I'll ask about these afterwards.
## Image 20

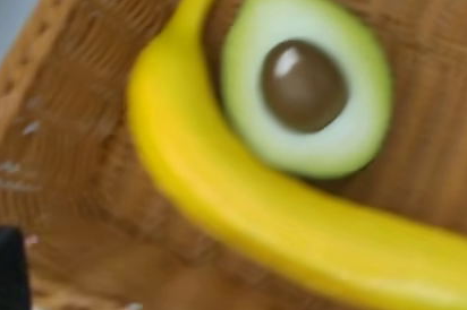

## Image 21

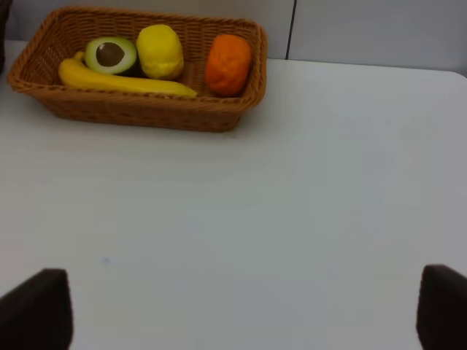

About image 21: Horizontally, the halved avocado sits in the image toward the left.
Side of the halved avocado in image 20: right.
